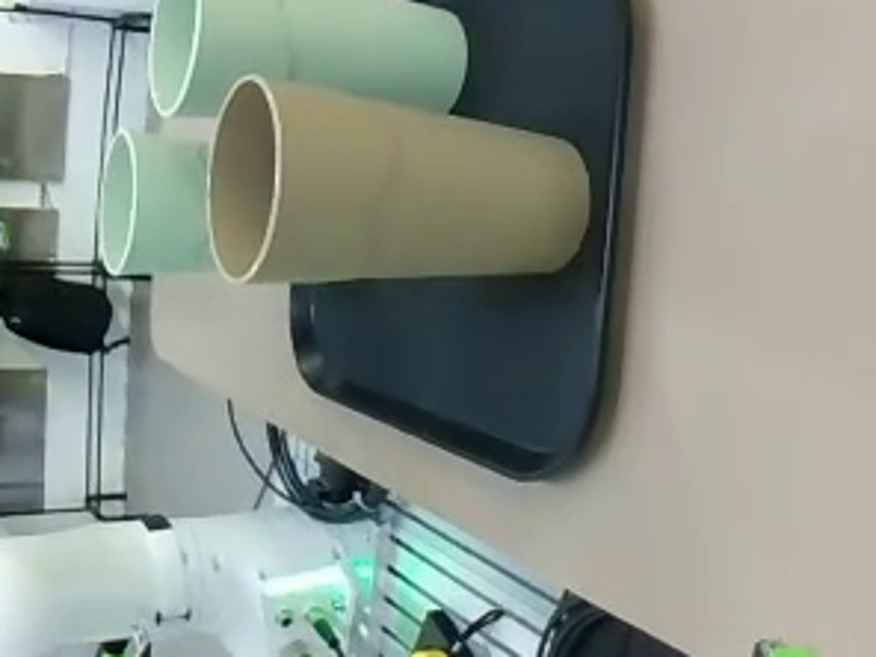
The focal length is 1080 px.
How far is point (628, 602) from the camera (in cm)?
47.0
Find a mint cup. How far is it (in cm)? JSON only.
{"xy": [229, 22], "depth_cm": 48.8}
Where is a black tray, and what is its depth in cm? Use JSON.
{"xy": [486, 368], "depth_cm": 56.3}
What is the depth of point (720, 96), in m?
0.42
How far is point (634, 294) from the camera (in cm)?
46.7
